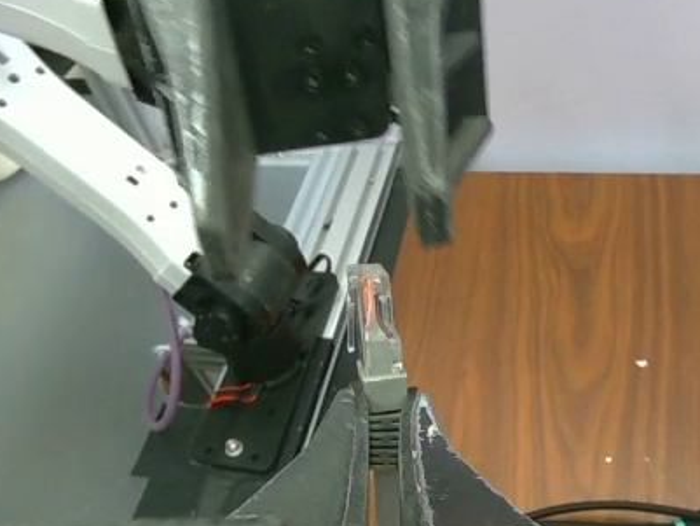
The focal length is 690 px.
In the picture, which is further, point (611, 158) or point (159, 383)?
point (611, 158)

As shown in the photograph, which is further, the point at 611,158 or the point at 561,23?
the point at 611,158

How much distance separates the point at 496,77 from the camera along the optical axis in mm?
663

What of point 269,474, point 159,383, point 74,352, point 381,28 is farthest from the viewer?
point 74,352

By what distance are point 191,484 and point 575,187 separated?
0.44m

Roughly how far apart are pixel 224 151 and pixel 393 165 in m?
0.63

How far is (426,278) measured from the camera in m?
0.62

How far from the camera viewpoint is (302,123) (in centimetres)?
19.0

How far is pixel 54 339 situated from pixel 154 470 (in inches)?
7.92

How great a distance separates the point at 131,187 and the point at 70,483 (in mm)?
255

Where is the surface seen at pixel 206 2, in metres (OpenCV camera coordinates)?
(-0.027, -0.050, 0.138)

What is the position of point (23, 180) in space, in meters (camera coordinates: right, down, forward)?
(-0.393, -0.098, 0.861)

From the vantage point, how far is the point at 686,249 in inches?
22.71

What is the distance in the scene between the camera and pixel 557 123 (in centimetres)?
68.0

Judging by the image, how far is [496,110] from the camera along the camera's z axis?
0.69 meters

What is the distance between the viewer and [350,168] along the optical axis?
746 millimetres

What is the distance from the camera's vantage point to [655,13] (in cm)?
57.9

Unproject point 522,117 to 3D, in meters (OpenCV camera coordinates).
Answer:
(0.173, -0.144, 0.688)

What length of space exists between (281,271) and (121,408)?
213 mm

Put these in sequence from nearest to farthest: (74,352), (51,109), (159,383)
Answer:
(51,109) → (159,383) → (74,352)

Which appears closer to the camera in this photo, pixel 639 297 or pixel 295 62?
pixel 295 62

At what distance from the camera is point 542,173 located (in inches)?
26.81

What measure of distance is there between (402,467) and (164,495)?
0.47 metres
